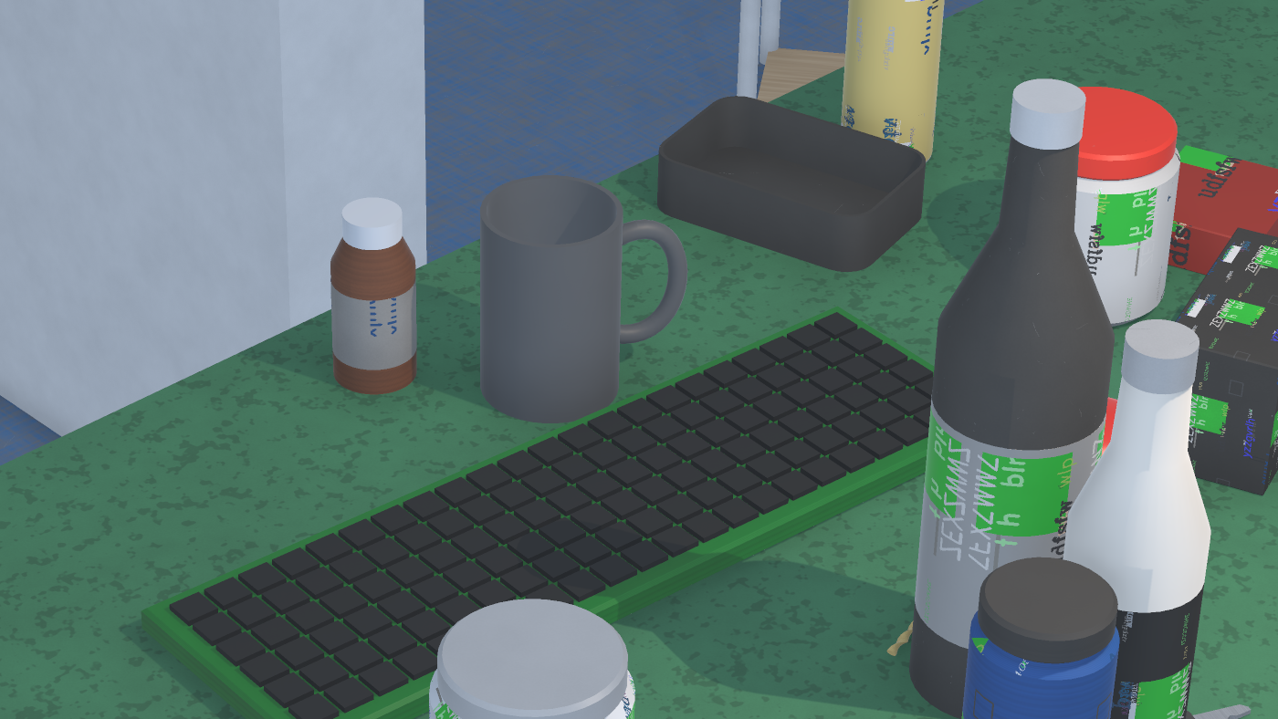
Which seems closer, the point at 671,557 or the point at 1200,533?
the point at 1200,533

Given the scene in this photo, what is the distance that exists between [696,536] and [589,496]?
61 mm

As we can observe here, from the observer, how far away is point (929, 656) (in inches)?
62.11

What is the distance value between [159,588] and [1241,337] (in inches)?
21.18

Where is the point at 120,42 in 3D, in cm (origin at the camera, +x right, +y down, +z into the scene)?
(-42.4, -25.9, 286.4)

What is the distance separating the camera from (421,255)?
2921 mm

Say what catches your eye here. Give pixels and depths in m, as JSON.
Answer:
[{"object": "tray", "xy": [790, 182], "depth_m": 1.977}]

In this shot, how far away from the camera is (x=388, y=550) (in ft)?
5.410

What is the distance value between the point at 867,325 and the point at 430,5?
2.157 metres

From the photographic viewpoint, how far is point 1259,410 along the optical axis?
1709mm

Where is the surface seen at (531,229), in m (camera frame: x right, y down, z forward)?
(-0.055, -0.066, 1.788)

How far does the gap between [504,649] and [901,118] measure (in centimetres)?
61.9

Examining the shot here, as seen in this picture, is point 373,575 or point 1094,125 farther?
point 1094,125

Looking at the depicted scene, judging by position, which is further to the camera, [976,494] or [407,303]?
[407,303]

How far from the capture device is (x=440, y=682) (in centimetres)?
143.5

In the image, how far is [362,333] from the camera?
1771 millimetres

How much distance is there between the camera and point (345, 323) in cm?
177.3

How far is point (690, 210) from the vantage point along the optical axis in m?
1.938
